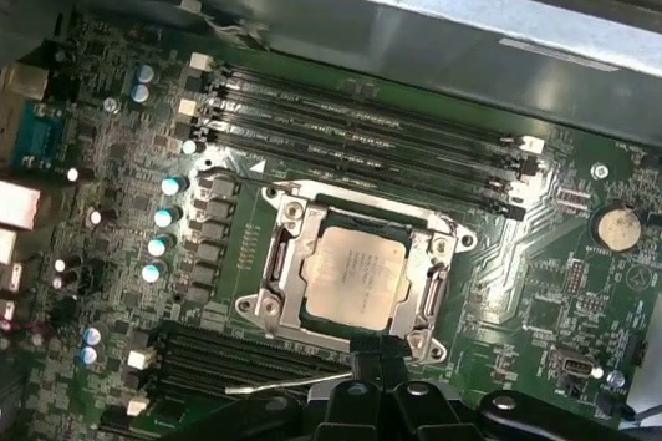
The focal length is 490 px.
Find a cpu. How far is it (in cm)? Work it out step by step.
Pixel: (354, 269)
Endpoints: (302, 264), (398, 289)
Span in the image = sqrt((398 - 302)**2 + (289 - 264)**2) = 99 px
True span ~ 4.5 cm
Distance from the camera = focal length * true span / span in the image = 490 * 4.5 / 99 = 22.3 cm
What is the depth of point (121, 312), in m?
0.234
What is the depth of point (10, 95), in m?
0.207
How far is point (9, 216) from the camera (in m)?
0.202
